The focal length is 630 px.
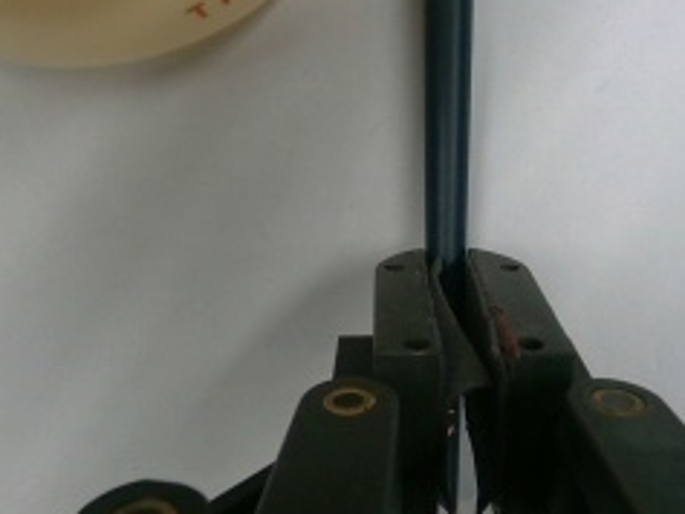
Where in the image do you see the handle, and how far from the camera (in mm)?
(446, 102), 101 mm

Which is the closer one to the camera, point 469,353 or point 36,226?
point 469,353

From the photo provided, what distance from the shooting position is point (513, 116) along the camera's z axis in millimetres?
108

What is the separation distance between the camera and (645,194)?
10.7 centimetres

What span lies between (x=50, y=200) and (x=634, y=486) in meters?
0.103

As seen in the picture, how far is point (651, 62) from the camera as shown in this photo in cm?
10.6

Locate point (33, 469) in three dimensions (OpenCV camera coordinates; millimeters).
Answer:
(-56, 38, 116)

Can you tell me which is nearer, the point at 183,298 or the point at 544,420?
the point at 544,420

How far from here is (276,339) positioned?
11.2cm

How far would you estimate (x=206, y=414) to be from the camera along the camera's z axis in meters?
0.113

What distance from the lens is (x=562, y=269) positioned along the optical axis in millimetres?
108

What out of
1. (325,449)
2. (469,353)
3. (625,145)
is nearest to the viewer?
(325,449)

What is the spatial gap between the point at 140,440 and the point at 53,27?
0.227 ft

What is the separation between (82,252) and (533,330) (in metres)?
0.080

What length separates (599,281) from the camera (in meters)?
0.108

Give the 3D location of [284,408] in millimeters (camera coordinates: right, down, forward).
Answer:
(-10, 27, 112)

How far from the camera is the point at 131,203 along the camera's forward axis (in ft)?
0.371

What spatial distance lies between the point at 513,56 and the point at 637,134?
26 millimetres
